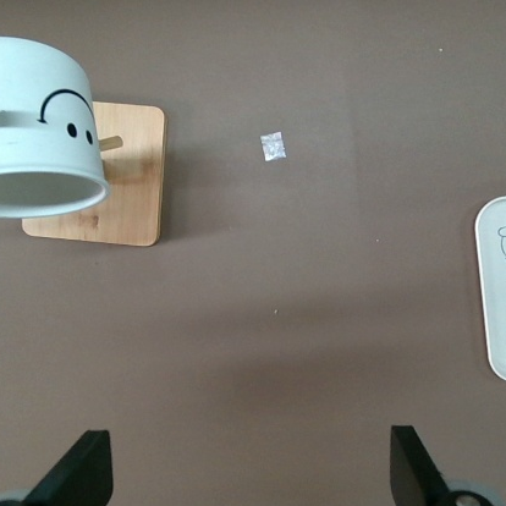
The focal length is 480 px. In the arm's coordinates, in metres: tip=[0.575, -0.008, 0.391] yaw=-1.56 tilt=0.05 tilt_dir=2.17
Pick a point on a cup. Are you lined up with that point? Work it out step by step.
Cup: at (17, 125)
Spot straight below the gripper: (289, 273)
Gap right in the picture ≈ -0.142 m
Gap up in the picture ≈ 0.129 m
Picture right, in the arm's axes = (cos(yaw), sin(yaw)) = (cos(-1.56), sin(-1.56)) = (0.011, -1.000)
Picture up, in the arm's axes = (-sin(yaw), cos(yaw)) = (1.000, 0.011)
Move = gap right * picture right + gap up * picture up = -0.142 * (0.011, -1.000) + 0.129 * (1.000, 0.011) = (0.127, 0.143) m
Target = tip + move = (0.575, -0.008) + (0.127, 0.143) = (0.702, 0.135) m
Length of the move = sqrt(0.127^2 + 0.143^2) = 0.191 m
Lined up (within 0.02 m)? 0.191 >= 0.02, so no
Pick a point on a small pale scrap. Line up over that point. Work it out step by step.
Small pale scrap: at (274, 148)
Spot straight below the gripper: (289, 273)
Gap right in the picture ≈ -0.014 m
Gap up in the picture ≈ 0.145 m
Picture right, in the arm's axes = (cos(yaw), sin(yaw)) = (cos(-1.56), sin(-1.56)) = (0.011, -1.000)
Picture up, in the arm's axes = (-sin(yaw), cos(yaw)) = (1.000, 0.011)
Move = gap right * picture right + gap up * picture up = -0.014 * (0.011, -1.000) + 0.145 * (1.000, 0.011) = (0.145, 0.016) m
Target = tip + move = (0.575, -0.008) + (0.145, 0.016) = (0.720, 0.008) m
Length of the move = sqrt(0.145^2 + 0.016^2) = 0.146 m
Lined up already (within 0.02 m)? 0.146 >= 0.02, so no
